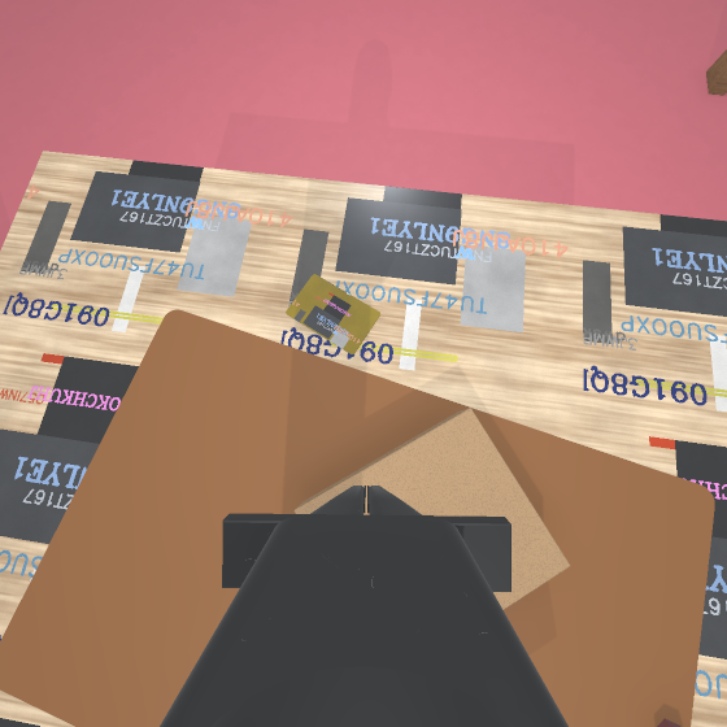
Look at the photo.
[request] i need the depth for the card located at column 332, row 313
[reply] 34.1 cm
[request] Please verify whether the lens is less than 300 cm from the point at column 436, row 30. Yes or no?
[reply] yes
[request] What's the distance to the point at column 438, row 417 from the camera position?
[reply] 31.5 cm
